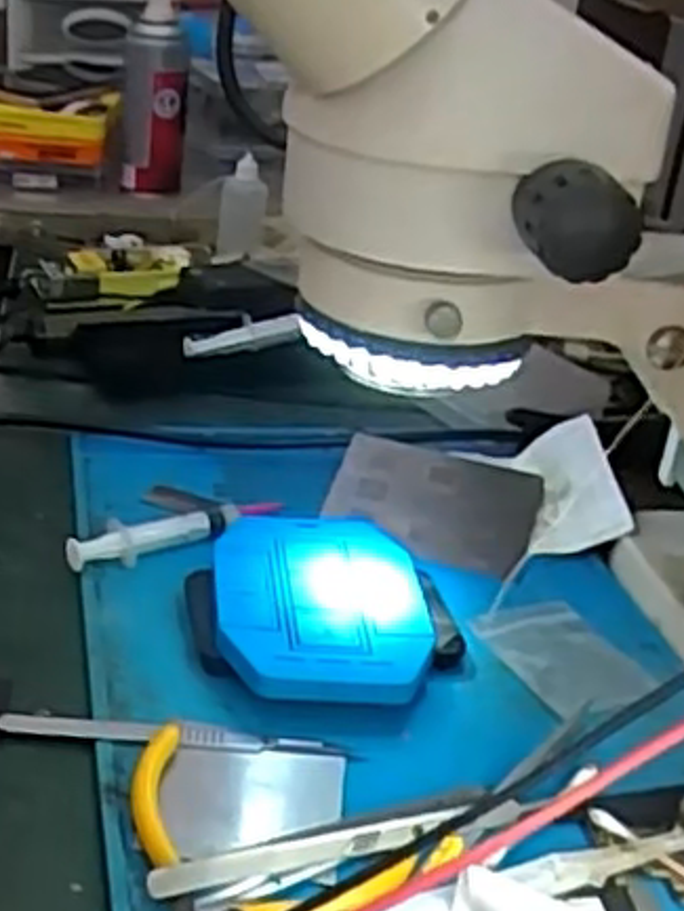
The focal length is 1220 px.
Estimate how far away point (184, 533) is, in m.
0.569
